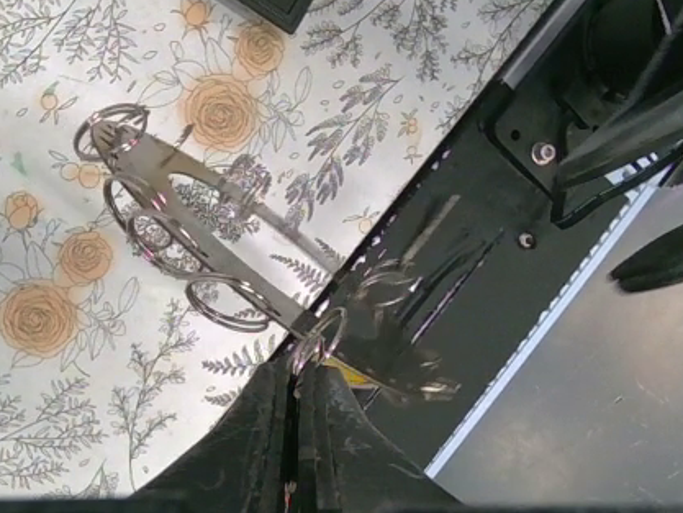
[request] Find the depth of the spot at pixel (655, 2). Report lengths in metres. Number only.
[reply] 0.377
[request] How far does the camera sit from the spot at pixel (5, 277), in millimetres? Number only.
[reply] 360
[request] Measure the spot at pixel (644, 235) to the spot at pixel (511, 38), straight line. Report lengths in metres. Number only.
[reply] 0.157
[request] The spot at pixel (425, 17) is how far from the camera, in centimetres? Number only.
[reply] 41.8
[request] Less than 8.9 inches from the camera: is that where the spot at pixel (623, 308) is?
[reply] Nope.
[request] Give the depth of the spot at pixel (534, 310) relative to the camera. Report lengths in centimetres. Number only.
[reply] 45.1
